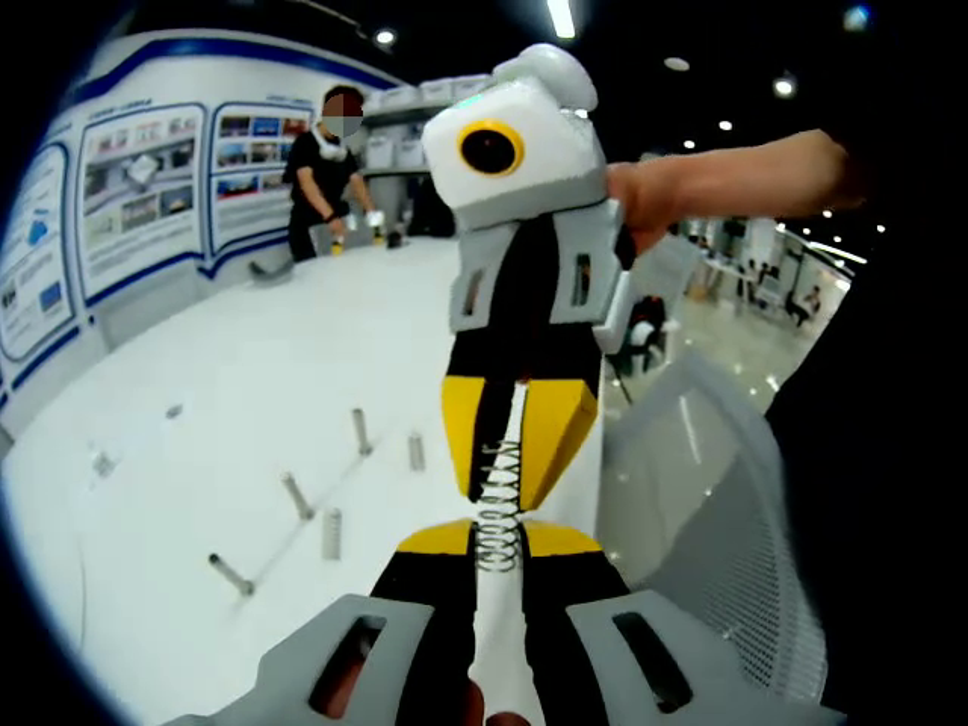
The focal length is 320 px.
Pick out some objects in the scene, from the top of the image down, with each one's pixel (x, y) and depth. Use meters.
- white storage box: [380, 150], 2.146 m
- white storage box: [410, 152], 2.153 m
- metal bolt: [303, 507], 0.239 m

